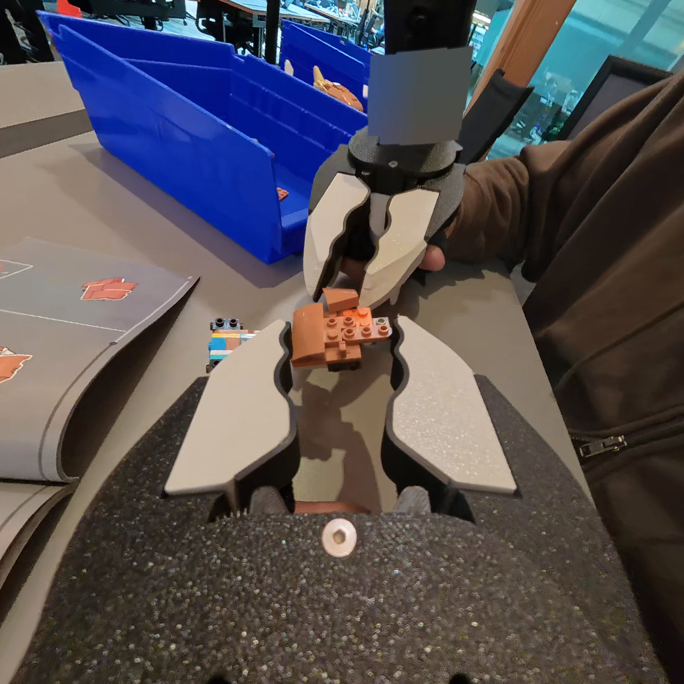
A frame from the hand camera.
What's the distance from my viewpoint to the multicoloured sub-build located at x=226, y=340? 0.173 m
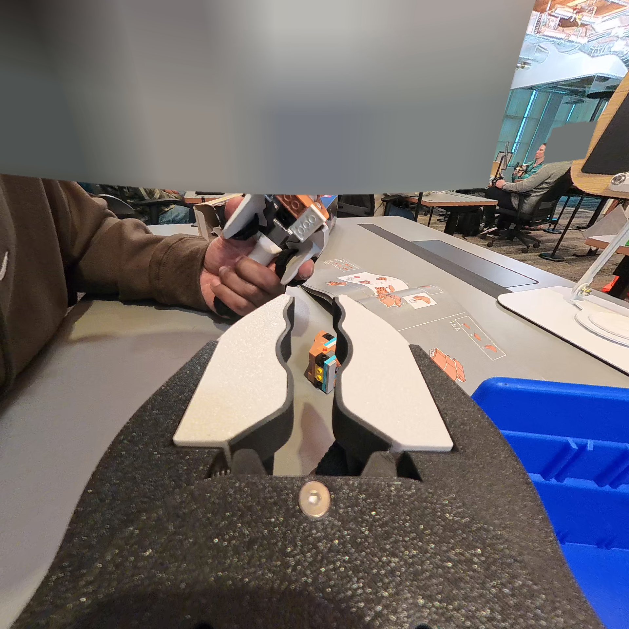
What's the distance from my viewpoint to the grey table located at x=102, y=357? 0.256 m
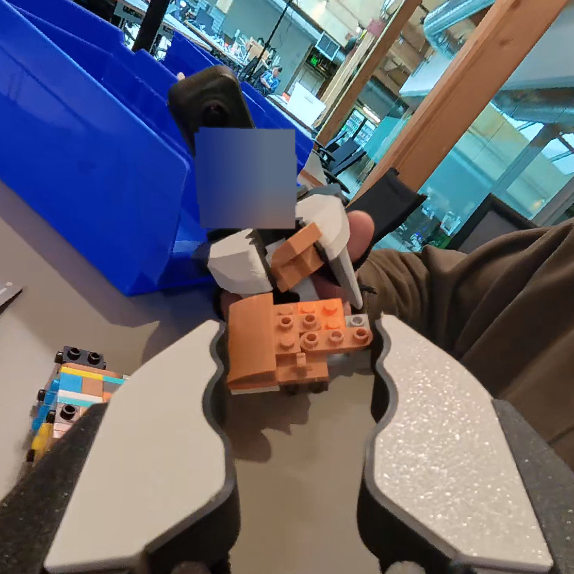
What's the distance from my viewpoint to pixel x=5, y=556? 0.058 m
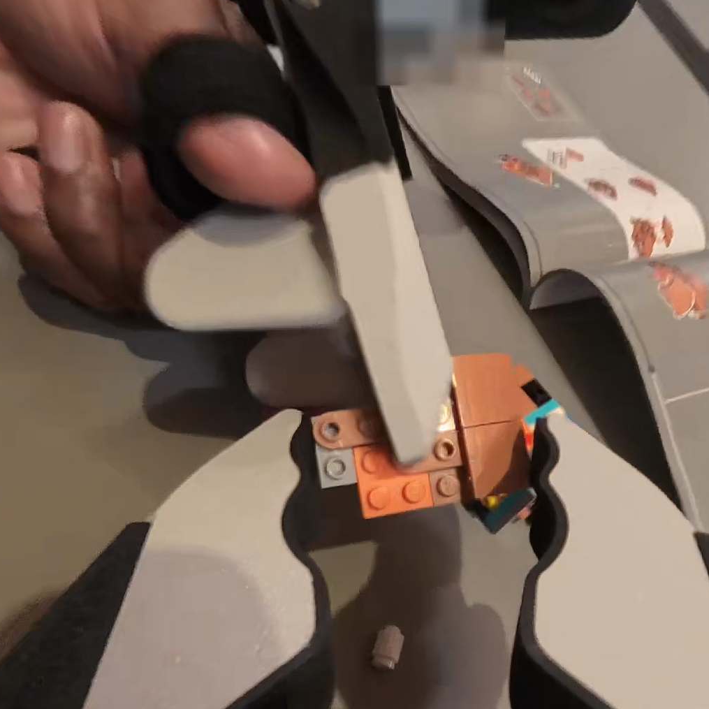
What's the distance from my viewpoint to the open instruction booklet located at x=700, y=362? 0.209 m
